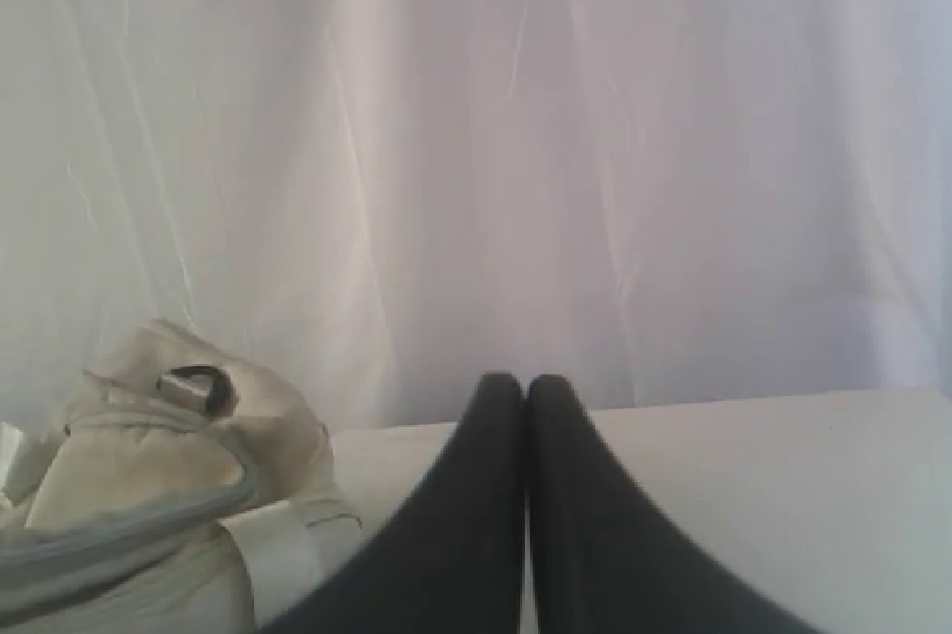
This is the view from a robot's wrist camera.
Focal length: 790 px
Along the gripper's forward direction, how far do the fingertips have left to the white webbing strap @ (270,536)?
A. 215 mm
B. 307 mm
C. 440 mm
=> A. 215 mm
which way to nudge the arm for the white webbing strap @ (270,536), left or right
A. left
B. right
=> A. left
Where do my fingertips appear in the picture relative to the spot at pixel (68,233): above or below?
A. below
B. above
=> A. below
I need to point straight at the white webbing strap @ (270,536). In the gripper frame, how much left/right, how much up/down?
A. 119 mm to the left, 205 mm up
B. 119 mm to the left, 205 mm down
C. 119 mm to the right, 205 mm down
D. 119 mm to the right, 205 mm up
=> B. 119 mm to the left, 205 mm down
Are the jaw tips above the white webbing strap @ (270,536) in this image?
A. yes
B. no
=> A. yes
